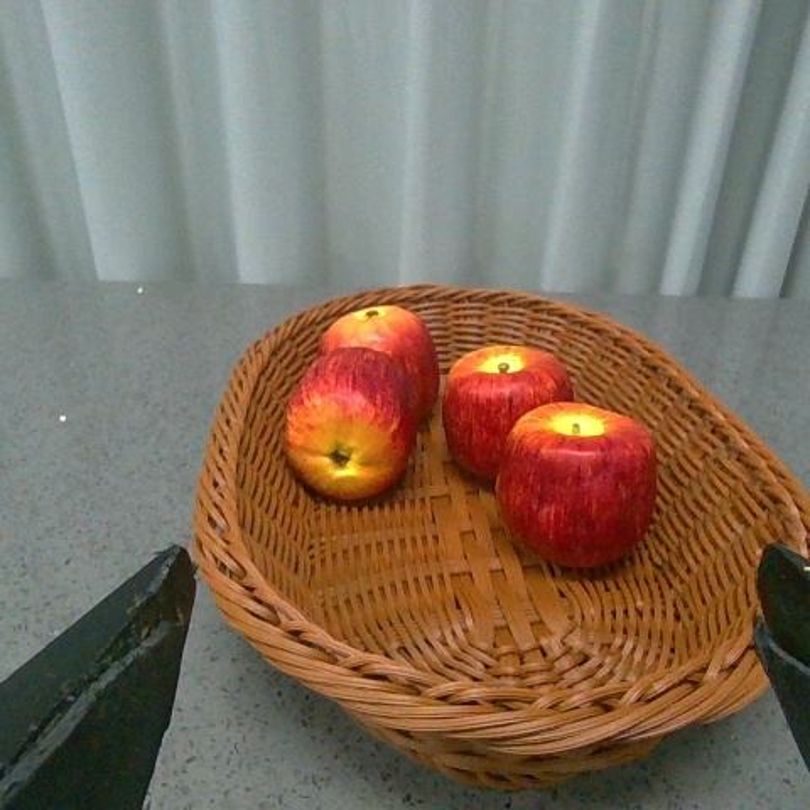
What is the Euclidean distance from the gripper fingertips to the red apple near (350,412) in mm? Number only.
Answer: 213
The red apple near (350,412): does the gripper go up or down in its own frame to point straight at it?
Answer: down
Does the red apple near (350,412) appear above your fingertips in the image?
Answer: yes
